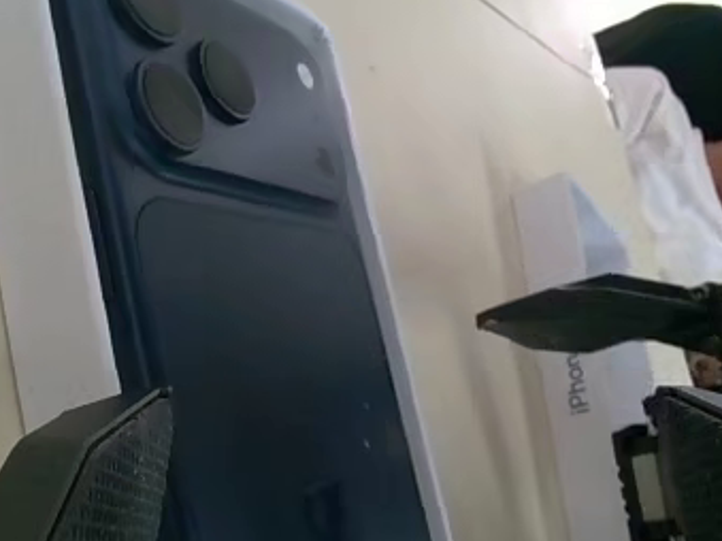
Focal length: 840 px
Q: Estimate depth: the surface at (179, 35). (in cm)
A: I'd estimate 16.6 cm.
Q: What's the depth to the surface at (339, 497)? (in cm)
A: Looks like 17.0 cm.
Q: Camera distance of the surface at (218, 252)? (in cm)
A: That's 15.7 cm.
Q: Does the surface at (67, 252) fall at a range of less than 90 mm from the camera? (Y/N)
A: N
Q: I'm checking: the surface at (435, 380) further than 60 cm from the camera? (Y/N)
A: N
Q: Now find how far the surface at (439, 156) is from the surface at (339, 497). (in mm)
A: ~186 mm
